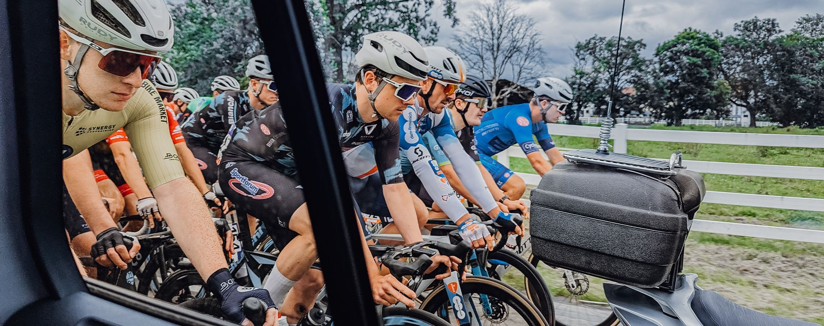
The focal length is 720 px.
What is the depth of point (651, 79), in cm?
263.8
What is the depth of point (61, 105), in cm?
164.8
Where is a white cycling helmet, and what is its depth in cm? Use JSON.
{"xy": [394, 54], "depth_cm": 241.8}
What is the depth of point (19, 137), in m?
1.603
